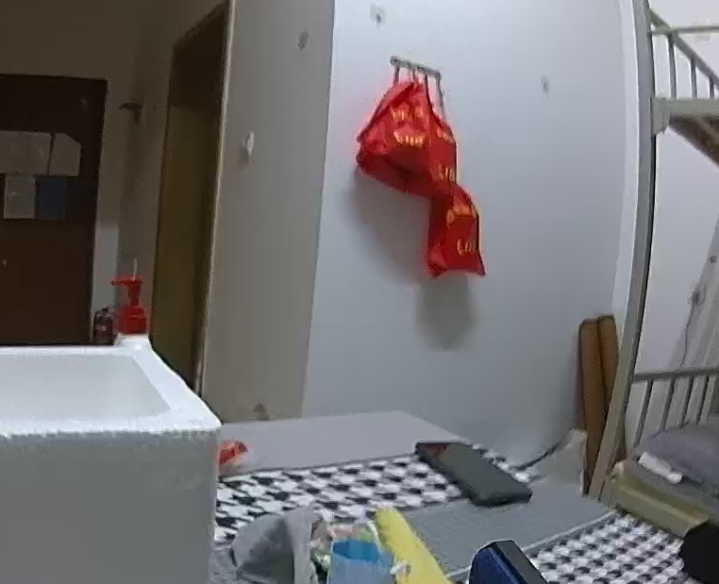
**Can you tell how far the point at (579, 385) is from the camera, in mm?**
Its depth is about 2506 millimeters.

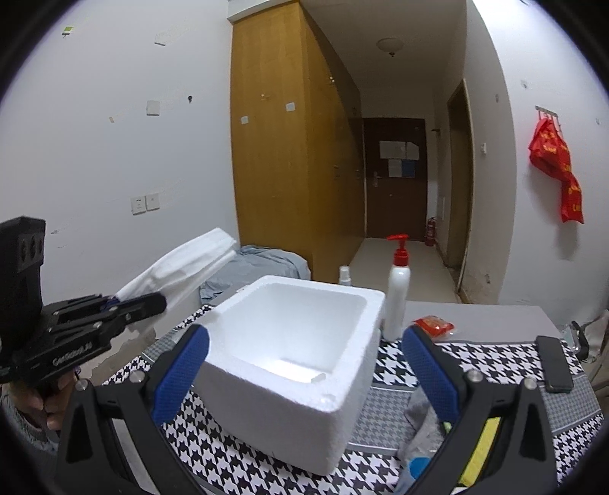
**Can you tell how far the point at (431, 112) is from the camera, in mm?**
Its depth is about 2807 millimeters.

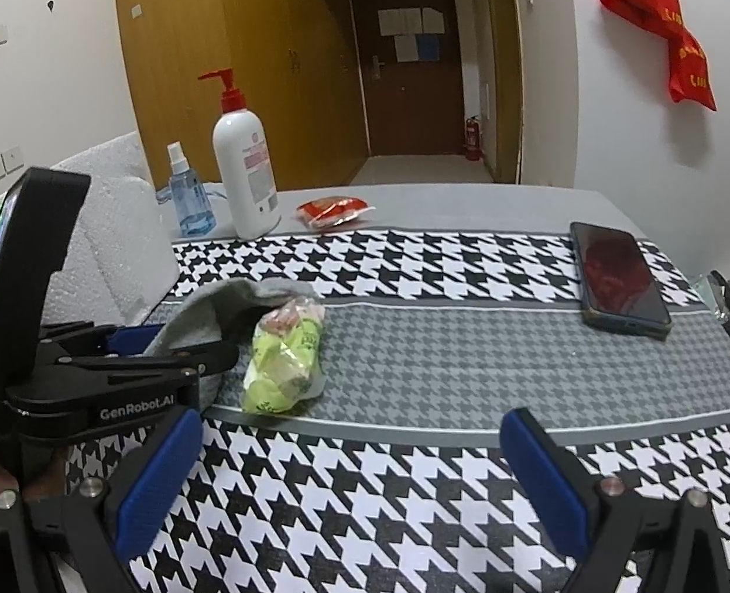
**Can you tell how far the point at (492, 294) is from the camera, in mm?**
Its depth is about 266 millimeters.

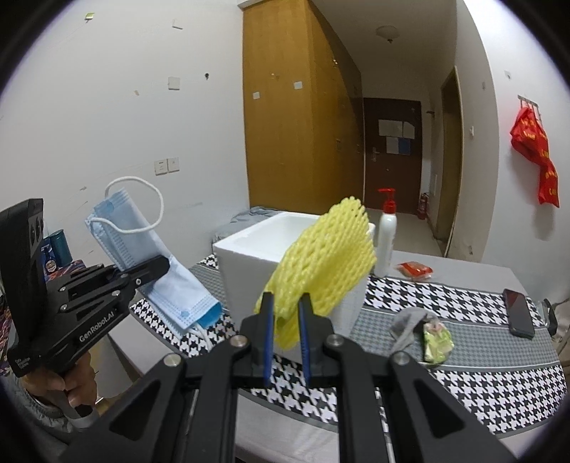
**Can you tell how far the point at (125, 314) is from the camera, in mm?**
Its depth is about 119 millimeters.

